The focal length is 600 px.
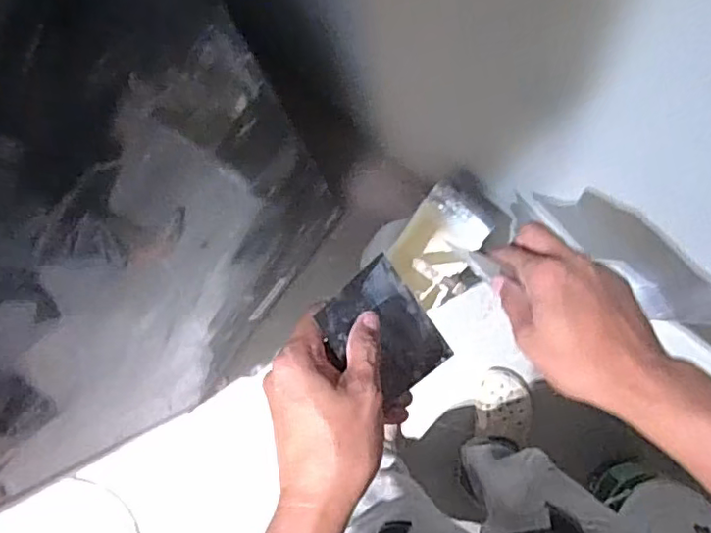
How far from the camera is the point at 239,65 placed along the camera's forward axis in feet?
3.43

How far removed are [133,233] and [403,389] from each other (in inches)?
25.81

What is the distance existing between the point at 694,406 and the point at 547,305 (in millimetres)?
101

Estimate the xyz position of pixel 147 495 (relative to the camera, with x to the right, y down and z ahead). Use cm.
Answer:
(-44.3, 48.7, 128.4)

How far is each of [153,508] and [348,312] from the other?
42.70 inches

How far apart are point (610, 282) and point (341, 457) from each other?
21.3cm

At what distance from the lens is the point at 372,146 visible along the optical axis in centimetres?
126.1

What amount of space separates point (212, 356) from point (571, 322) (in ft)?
2.82

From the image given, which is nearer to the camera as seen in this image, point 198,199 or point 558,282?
point 558,282

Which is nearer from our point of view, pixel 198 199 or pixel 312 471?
pixel 312 471

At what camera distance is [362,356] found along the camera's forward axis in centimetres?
38.8

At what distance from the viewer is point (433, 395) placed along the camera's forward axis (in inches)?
50.58

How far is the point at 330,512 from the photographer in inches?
13.34

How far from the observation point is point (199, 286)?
1064mm

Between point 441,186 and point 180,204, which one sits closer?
point 441,186

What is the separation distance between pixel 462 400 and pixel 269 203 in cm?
58.0

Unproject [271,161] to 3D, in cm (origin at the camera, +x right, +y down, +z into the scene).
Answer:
(-14.4, -17.9, 102.3)

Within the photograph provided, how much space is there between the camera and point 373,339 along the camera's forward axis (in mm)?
402

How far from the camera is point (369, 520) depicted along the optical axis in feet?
2.31

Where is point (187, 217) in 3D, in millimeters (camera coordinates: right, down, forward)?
(-282, -83, 1012)

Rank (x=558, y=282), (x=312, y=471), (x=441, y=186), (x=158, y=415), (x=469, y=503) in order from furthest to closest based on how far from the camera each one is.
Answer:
(x=469, y=503) → (x=158, y=415) → (x=441, y=186) → (x=558, y=282) → (x=312, y=471)

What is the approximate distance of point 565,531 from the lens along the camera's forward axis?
1.780 feet

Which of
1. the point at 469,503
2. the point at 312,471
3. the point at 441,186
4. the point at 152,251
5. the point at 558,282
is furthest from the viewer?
the point at 469,503
